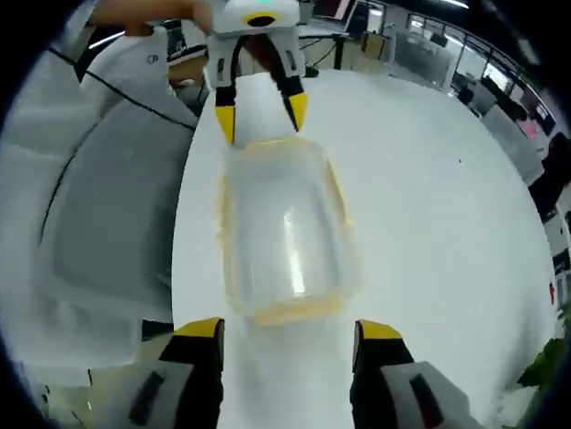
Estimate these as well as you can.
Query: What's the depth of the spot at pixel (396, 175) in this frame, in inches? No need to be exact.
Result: Depth: 11 inches.
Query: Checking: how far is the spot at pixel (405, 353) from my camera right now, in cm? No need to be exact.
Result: 6 centimetres or so.
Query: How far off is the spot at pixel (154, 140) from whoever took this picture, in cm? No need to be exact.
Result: Depth: 28 centimetres.
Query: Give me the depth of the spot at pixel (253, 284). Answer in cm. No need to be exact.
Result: It's about 21 centimetres away.
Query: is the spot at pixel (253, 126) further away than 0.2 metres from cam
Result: yep
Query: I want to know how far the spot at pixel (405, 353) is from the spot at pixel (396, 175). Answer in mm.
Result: Approximately 278 millimetres.
